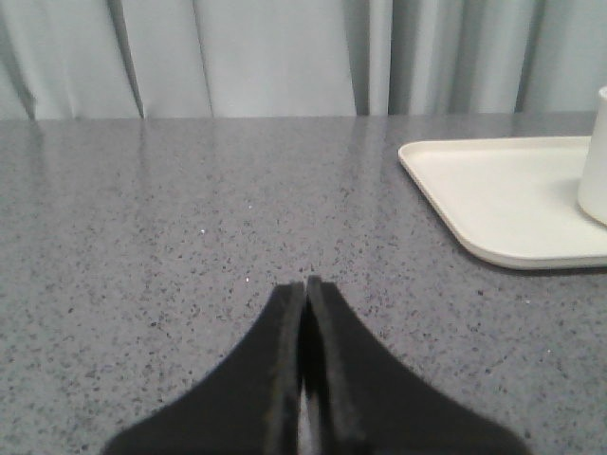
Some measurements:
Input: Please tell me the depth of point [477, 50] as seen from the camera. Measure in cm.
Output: 58.8 cm
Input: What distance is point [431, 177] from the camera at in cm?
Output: 40.8 cm
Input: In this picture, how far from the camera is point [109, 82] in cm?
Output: 56.6 cm
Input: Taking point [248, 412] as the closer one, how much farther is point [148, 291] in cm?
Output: 20.0 cm
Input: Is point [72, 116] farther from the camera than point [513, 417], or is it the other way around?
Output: point [72, 116]
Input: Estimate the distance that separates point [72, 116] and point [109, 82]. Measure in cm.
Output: 6.7 cm
